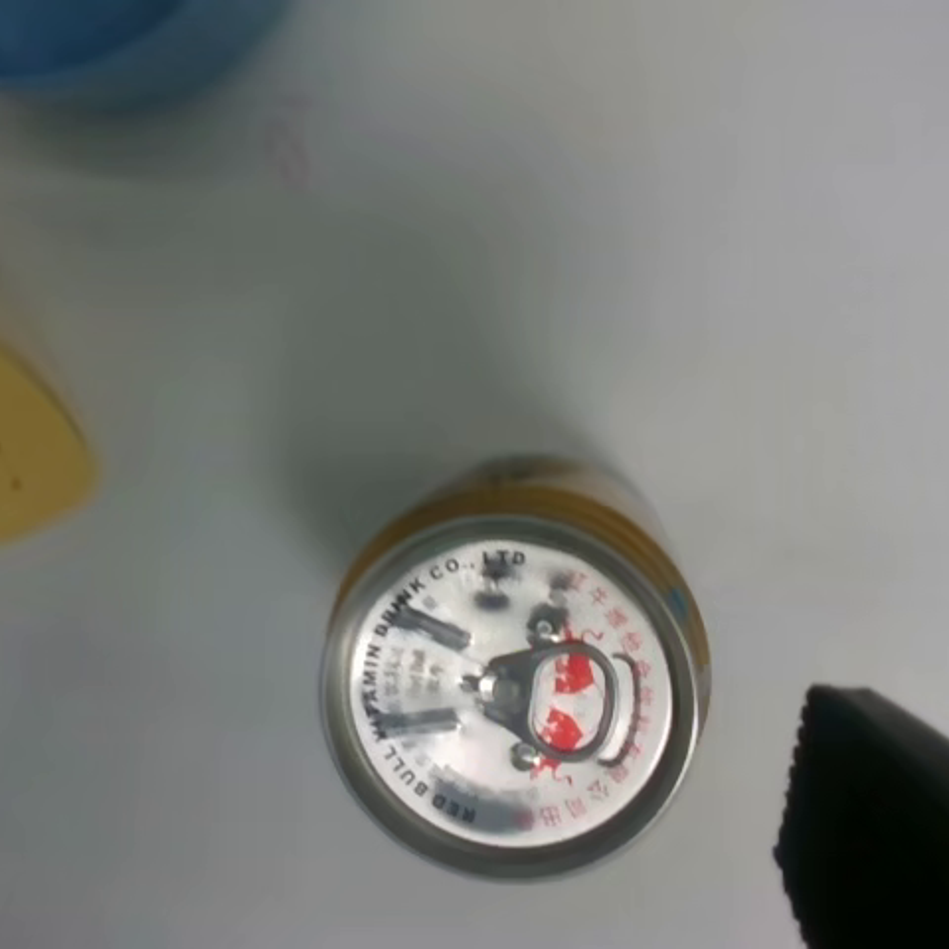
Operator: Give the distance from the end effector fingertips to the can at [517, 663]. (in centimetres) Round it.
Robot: 7 centimetres
